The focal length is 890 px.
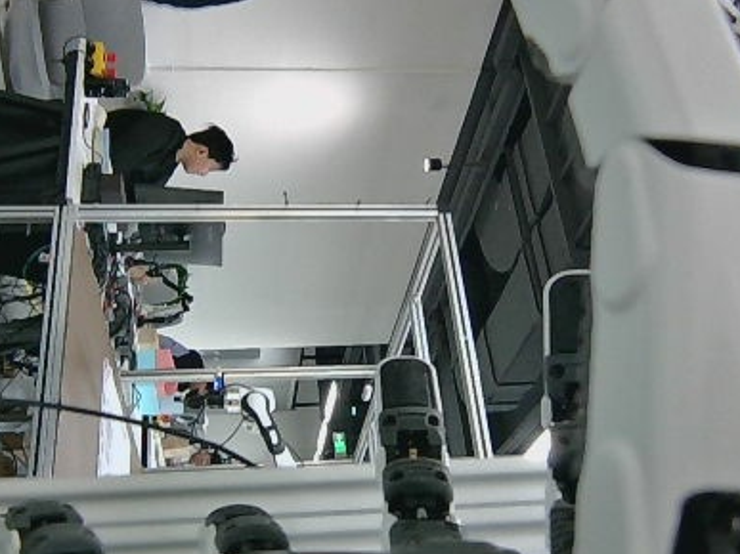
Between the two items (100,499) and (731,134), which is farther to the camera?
(100,499)

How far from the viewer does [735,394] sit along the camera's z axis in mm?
84

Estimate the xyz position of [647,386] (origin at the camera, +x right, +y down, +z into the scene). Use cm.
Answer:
(2.7, 1.1, 8.7)

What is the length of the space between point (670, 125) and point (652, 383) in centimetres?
2.9

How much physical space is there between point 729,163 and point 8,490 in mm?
478

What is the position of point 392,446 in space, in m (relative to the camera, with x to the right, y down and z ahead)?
(0.006, 0.044, 0.230)

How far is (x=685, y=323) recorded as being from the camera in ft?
0.29

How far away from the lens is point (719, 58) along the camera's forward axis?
0.333ft

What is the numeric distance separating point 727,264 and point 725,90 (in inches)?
0.85

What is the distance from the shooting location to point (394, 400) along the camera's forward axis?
24.0 centimetres

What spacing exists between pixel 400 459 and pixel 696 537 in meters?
0.15

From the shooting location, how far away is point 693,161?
97 mm

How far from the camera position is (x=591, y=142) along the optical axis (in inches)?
4.20

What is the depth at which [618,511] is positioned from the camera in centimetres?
8.4

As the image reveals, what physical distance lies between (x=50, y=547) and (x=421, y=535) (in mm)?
84

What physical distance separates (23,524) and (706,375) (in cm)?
15.0

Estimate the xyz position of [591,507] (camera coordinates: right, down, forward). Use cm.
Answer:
(2.2, 2.3, 8.8)

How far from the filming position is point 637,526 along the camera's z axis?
0.08 m

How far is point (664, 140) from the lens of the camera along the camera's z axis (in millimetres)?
97
